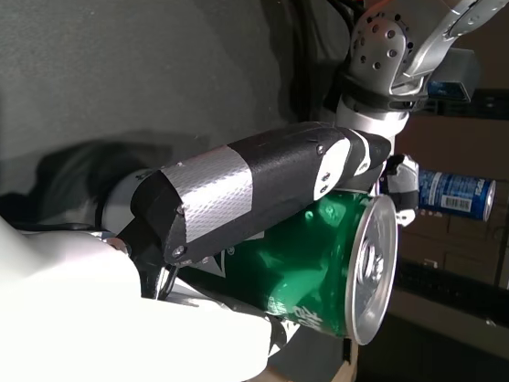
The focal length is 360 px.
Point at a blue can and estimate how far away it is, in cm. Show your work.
Pixel: (455, 195)
Edge pixels: (451, 213), (458, 175)
Span in the image = sqrt((458 - 451)**2 + (213 - 175)**2) = 39 px
Physical span ~ 4.9 cm
Depth = focal length * physical span / span in the image = 360 * 4.9 / 39 = 45.2 cm
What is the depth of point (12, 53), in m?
0.148
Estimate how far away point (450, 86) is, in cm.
30.2
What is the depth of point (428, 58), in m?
0.235
